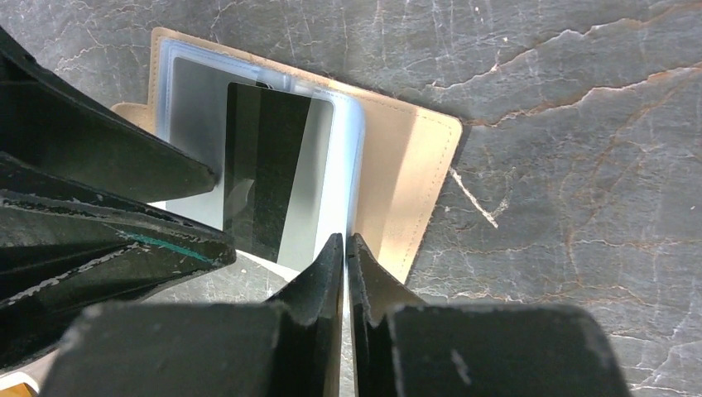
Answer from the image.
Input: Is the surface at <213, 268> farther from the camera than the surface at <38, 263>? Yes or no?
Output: yes
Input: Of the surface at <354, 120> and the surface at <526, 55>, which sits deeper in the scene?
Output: the surface at <354, 120>
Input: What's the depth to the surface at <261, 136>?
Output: 17.1 cm
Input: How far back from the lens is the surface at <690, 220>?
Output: 12.3 cm
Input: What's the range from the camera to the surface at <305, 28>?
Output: 15.4 cm
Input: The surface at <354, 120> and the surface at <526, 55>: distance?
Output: 6.9 cm
